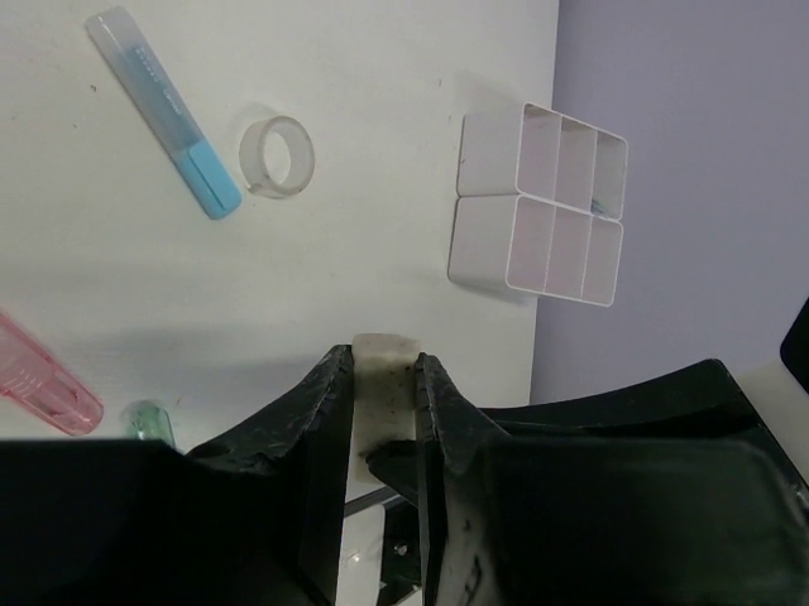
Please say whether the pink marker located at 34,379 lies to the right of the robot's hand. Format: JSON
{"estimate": false}
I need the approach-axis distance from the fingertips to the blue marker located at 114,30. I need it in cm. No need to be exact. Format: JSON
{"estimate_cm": 18}
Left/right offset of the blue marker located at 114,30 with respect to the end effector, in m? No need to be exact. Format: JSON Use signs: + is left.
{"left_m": 0.14}
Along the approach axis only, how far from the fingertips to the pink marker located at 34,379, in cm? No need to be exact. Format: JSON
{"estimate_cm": 4}
